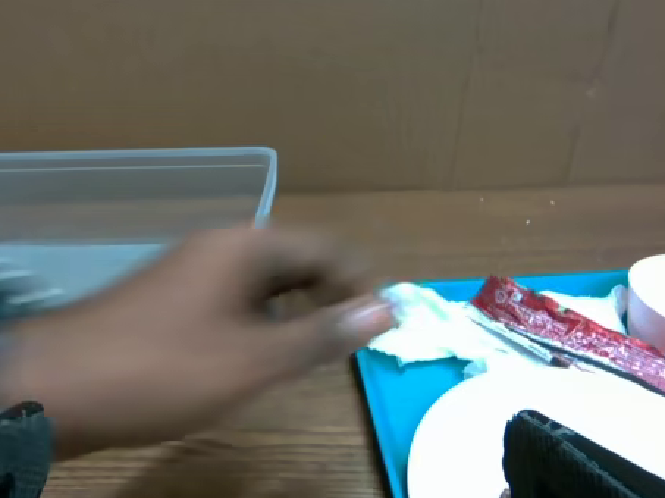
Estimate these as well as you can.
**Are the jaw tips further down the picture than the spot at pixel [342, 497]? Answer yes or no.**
No

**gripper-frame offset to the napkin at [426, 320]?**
10.5 cm to the right / 12.0 cm down / 22.1 cm forward

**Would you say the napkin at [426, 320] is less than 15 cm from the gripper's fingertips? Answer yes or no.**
No

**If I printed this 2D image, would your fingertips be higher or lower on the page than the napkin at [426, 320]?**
Lower

